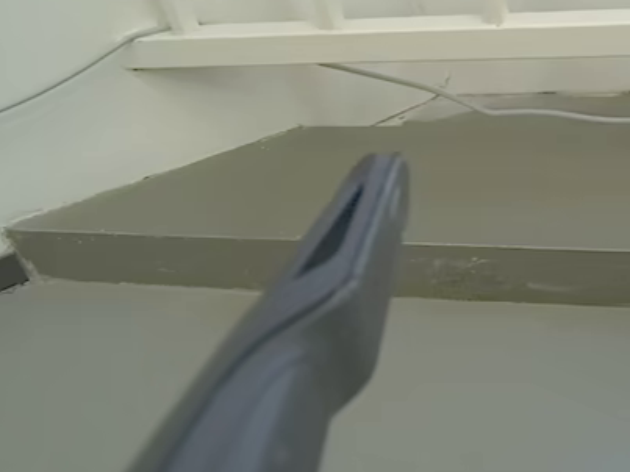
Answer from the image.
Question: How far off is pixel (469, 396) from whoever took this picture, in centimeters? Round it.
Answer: About 73cm.

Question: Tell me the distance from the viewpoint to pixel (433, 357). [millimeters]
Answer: About 782mm.

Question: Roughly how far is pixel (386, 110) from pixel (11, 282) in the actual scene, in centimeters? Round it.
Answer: About 52cm.

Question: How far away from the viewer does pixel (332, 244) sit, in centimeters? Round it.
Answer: About 10cm.

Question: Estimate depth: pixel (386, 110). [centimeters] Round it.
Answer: About 109cm.

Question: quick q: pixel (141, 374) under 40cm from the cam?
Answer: No.

